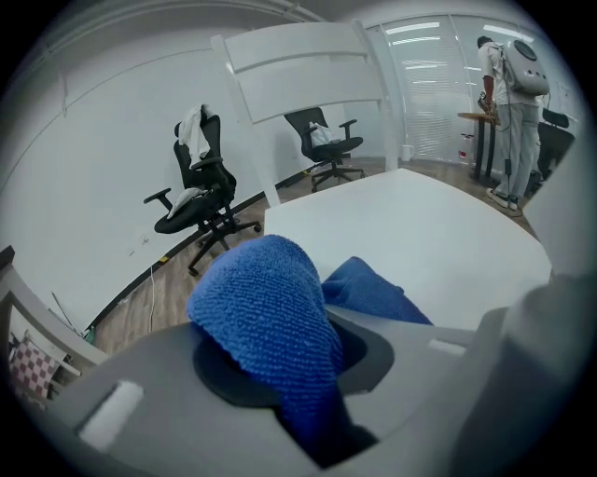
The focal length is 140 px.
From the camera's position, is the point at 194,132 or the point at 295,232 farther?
the point at 194,132

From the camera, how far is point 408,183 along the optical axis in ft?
0.817

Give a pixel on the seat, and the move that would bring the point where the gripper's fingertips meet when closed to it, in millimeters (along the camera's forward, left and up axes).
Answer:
(421, 233), offset (32, -151, 56)

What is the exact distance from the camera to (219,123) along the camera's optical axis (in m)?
0.807

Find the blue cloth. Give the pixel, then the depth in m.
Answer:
(279,317), 0.068 m

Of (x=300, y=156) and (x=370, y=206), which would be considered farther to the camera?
(x=300, y=156)

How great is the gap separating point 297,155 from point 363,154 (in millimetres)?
1420

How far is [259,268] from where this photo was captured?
84 millimetres

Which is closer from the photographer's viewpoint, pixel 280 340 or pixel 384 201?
pixel 280 340

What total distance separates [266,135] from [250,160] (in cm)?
43.9

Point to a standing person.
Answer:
(512, 102)

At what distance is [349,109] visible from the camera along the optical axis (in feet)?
6.677

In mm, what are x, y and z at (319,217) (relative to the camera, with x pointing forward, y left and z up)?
(237, -42, 31)

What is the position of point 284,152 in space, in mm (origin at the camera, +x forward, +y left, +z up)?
(1909, 148, 1243)

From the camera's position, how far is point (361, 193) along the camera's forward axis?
0.266 m

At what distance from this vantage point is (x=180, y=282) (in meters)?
0.902

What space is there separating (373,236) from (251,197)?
1825mm

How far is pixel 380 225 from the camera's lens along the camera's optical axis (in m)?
0.177

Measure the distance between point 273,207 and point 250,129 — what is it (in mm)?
178

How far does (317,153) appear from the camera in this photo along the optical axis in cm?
137.0
